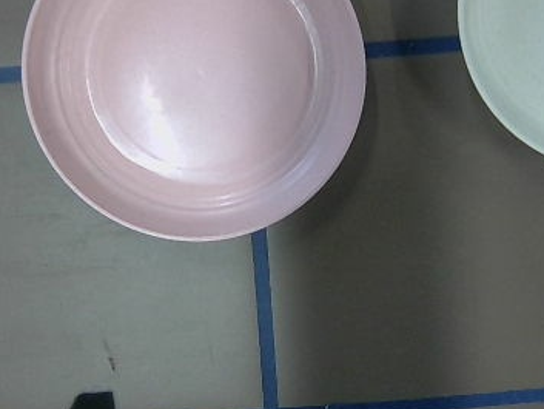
A string stretched from point x=210, y=139 to point x=275, y=79 would measure 2.2 inches.
Point x=11, y=304 is at a depth of 18.8 inches.
A straight line from point x=133, y=352 to point x=359, y=324 would be 6.0 inches long.
The distance between the lens and point x=359, y=324 is 18.9 inches.
In camera coordinates, point x=133, y=352 has a depth of 19.1 inches.
The distance from the camera to point x=275, y=79 comes out to 17.2 inches.
